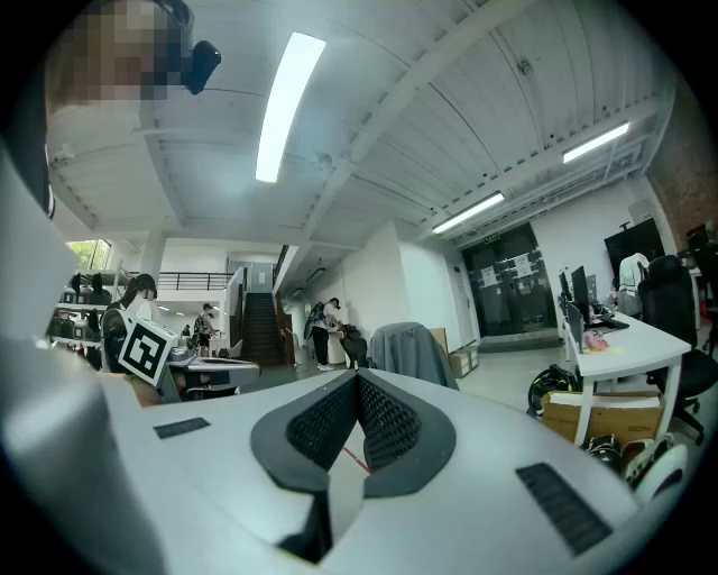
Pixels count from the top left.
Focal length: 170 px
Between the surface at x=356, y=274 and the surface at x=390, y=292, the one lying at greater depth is the surface at x=356, y=274.
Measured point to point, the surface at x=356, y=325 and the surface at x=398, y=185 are 2.92 m apart.
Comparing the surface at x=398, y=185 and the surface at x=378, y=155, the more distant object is the surface at x=398, y=185.
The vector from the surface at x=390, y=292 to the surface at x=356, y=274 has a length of 1.21 m.
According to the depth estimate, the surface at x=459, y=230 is 3.32 m from the camera.
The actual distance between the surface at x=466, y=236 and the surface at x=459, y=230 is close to 0.58 m.
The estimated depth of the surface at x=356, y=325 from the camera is 3.84 m.
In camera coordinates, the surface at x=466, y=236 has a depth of 3.69 m.
